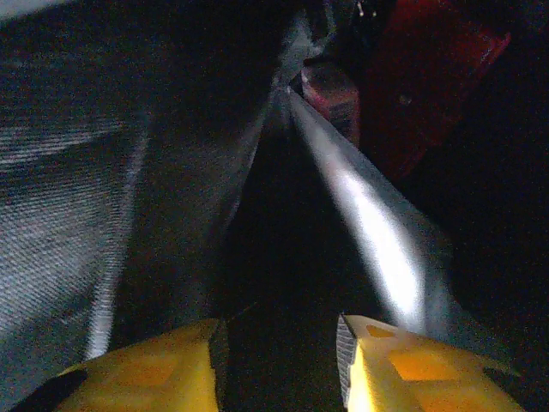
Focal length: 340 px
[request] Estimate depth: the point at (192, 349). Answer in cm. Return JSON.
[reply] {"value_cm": 7.1}
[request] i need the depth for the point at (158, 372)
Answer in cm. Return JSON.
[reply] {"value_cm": 6.4}
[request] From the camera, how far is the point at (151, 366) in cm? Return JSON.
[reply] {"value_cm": 6.9}
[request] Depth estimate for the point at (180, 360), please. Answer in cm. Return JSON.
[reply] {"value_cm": 6.7}
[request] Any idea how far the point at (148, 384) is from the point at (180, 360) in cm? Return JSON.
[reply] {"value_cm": 0.7}
